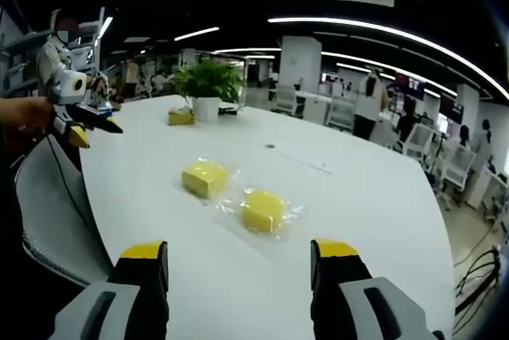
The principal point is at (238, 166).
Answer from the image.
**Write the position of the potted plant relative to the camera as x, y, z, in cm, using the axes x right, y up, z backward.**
(-13.3, 38.0, -83.8)

